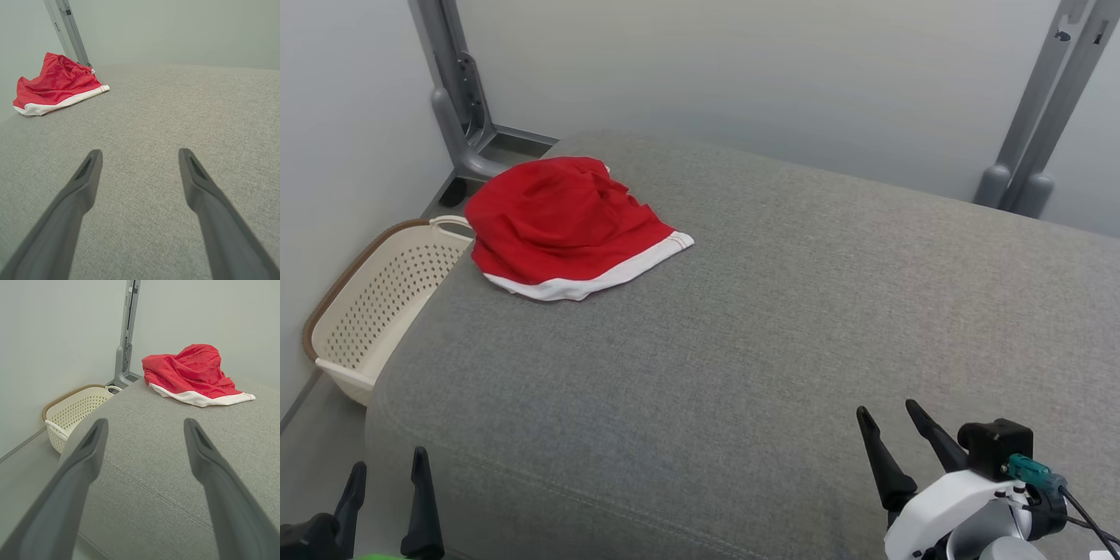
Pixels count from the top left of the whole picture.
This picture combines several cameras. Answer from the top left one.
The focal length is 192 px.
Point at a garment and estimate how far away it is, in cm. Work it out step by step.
Pixel: (56, 84)
Opposite edges: (16, 95), (90, 66)
Size in the image = √((90 - 16)² + (95 - 66)²) = 79 px
Real size ≈ 18.9 cm
Depth = focal length × real size / size in the image = 192 × 18.9 / 79 = 45.9 cm
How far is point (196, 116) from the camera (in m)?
0.276
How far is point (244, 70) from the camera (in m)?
0.382
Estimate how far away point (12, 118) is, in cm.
43.7
